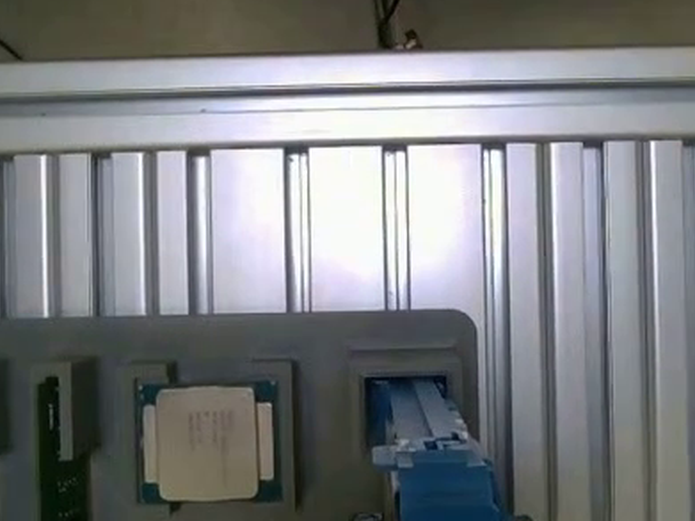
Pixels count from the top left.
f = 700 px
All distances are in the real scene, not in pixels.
The spot at pixel (594, 153) to the spot at pixel (340, 288), how far?
=> Roughly 11.5 cm.
distance from camera to the spot at pixel (441, 72)?
=> Roughly 27.7 cm.
What's the depth to the spot at pixel (530, 392)?
=> Roughly 27.1 cm.
Work out how far the spot at pixel (239, 123) is from the camera's viewpoint.
=> Roughly 28.2 cm.
